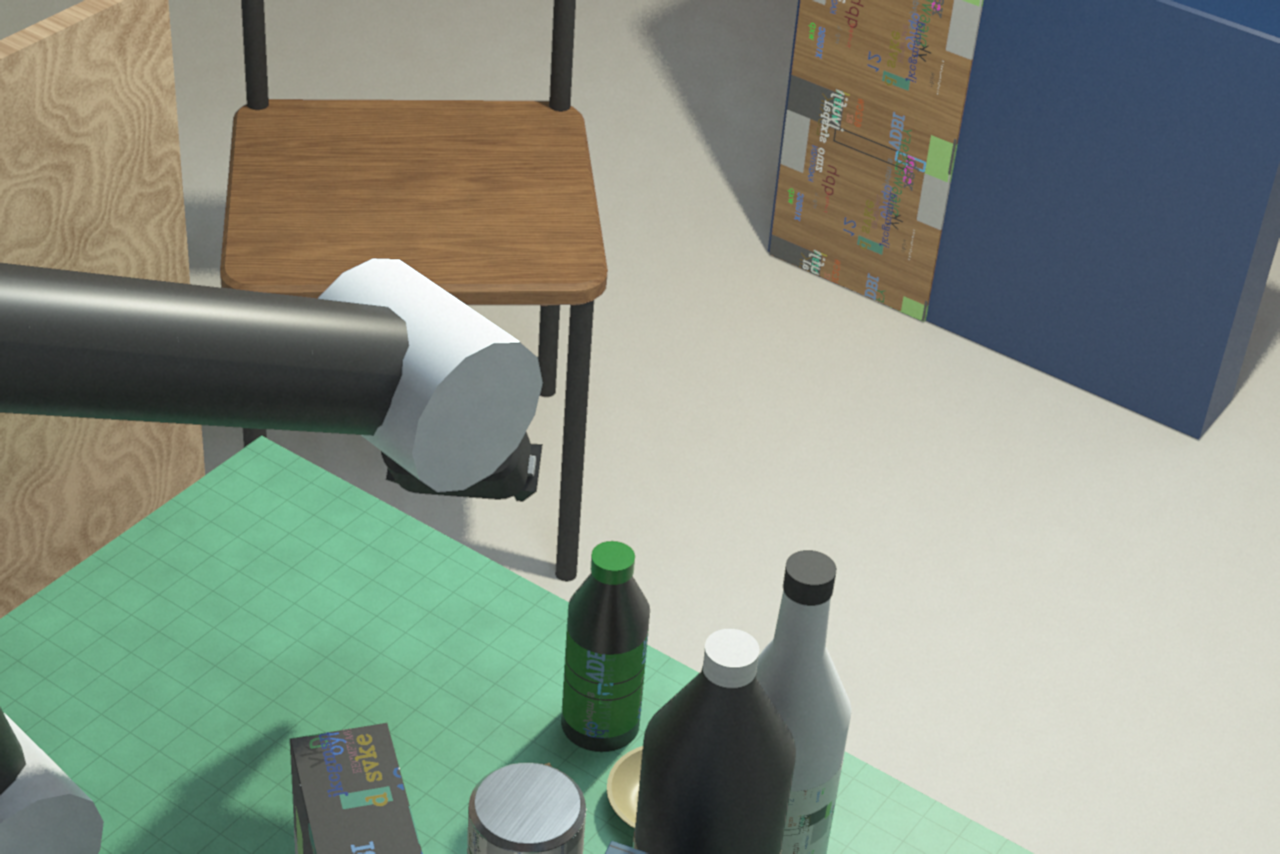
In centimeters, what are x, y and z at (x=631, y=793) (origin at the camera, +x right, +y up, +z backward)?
(-0.6, -25.5, -151.7)

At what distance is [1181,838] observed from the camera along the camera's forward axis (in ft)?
8.161

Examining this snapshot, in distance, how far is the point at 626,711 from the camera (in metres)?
1.533

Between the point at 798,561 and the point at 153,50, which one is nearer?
the point at 798,561

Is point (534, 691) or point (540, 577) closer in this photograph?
point (534, 691)

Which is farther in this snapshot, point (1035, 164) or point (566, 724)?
point (1035, 164)

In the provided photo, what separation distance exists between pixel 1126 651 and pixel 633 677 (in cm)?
136.0

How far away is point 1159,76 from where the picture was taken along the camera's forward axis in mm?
2823

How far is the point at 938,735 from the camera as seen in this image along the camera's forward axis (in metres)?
2.590

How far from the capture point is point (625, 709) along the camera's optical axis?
5.021 feet

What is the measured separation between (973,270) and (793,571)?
1.955m

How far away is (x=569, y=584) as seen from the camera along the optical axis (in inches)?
108.43

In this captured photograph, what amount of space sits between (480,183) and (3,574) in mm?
1030

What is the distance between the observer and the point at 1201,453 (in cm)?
304.9

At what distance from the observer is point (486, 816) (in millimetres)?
1354

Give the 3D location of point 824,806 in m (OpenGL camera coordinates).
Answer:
(0.115, -0.237, -1.357)

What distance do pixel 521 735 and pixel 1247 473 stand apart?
1738 millimetres
